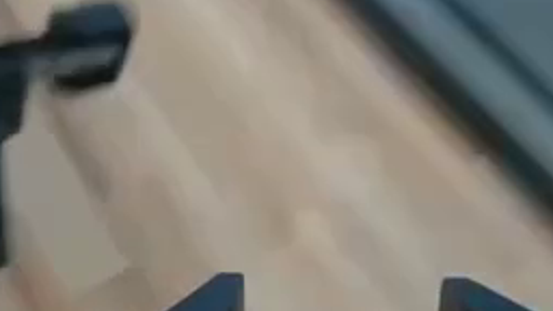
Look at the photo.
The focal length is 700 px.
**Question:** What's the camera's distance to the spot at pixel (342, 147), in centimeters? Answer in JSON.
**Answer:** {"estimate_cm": 47.6}

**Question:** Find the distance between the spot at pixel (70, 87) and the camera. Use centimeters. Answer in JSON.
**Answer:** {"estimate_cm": 34.1}

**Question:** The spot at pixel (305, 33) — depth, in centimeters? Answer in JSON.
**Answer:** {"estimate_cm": 53.3}

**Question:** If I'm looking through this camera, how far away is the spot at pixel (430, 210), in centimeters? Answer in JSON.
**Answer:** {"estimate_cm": 45.6}

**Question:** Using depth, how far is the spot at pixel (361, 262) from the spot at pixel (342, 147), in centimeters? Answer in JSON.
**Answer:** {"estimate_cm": 8.6}

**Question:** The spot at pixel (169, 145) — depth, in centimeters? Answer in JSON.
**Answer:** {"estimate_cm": 45.3}

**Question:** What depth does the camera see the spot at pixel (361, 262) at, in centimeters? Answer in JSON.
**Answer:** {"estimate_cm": 42.6}

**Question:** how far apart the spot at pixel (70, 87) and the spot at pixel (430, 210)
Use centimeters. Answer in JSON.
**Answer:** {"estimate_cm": 24.2}

